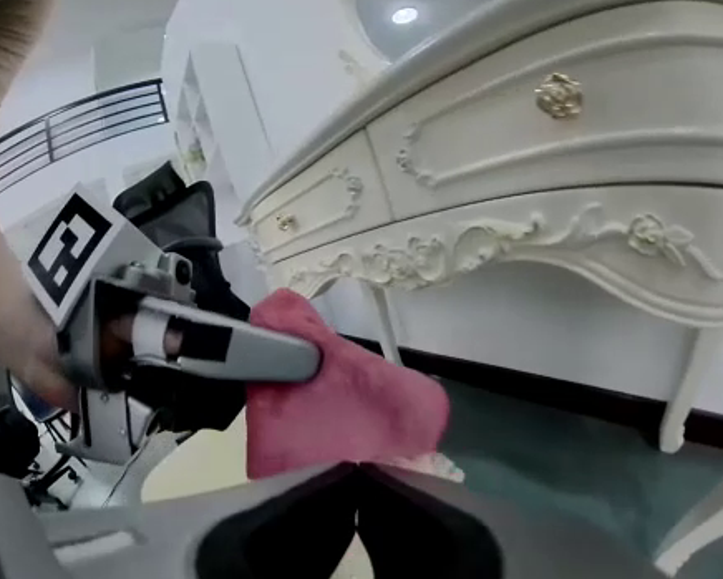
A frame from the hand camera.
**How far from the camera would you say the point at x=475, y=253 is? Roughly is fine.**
Approximately 10in

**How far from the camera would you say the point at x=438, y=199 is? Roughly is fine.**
Approximately 10in

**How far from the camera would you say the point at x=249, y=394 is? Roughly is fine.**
Approximately 5in

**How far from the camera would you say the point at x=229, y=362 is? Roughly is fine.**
Approximately 5in

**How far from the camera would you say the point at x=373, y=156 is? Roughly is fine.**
Approximately 12in

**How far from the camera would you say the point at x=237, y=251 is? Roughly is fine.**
Approximately 45in

